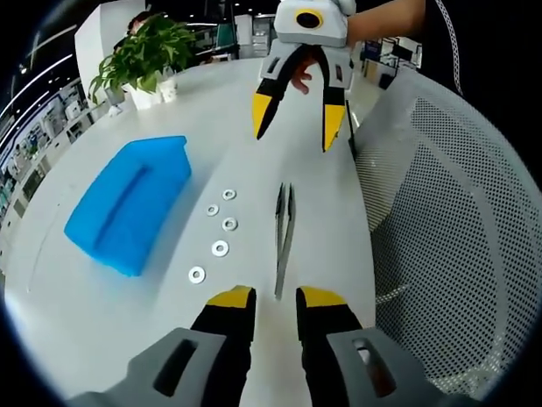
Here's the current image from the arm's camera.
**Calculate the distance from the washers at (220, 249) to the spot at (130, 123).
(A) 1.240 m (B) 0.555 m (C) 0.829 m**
(B) 0.555 m

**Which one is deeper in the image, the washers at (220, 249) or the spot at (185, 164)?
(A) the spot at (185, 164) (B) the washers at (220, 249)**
(A) the spot at (185, 164)

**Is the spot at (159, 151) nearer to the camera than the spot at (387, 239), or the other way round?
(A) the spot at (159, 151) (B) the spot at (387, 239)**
(B) the spot at (387, 239)

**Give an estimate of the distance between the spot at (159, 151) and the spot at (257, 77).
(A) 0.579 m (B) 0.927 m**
(A) 0.579 m

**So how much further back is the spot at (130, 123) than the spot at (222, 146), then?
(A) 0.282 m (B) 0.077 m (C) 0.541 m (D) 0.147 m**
(D) 0.147 m

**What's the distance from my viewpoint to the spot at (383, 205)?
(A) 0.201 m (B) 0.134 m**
(A) 0.201 m

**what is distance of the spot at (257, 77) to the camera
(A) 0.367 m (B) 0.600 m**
(B) 0.600 m

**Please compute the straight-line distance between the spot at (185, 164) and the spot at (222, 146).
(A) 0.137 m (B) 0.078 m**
(B) 0.078 m

